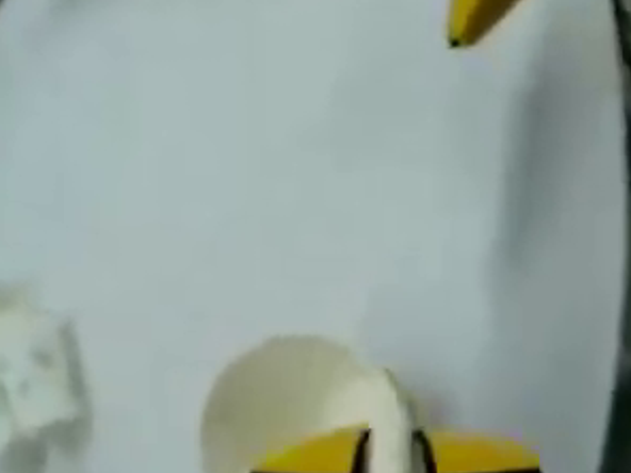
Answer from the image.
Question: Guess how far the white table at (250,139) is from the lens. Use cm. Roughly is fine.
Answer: Looks like 31 cm.

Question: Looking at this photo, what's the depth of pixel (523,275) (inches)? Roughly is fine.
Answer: Its depth is about 8 in.

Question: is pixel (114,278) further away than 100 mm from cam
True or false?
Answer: true

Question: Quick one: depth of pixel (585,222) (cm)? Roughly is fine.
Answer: Close to 21 cm.

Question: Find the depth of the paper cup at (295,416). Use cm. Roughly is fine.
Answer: 15 cm from the camera.

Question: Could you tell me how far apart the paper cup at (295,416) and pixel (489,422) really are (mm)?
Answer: Looks like 108 mm.

